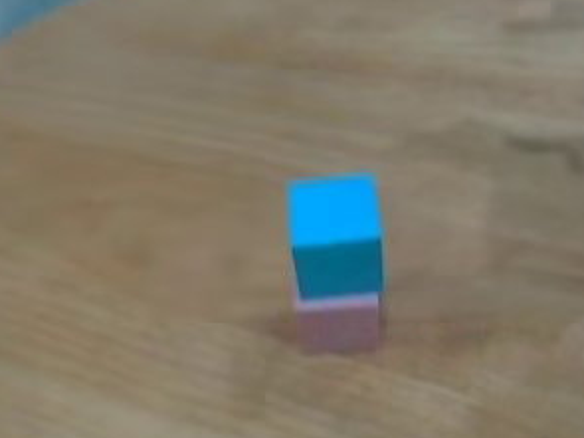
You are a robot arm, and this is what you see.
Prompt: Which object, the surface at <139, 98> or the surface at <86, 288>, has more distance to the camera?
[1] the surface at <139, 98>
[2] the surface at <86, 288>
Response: 1

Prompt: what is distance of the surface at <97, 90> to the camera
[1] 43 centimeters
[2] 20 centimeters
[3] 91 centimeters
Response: 1

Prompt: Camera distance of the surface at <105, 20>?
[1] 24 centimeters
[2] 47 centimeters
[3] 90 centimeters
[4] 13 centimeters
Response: 2

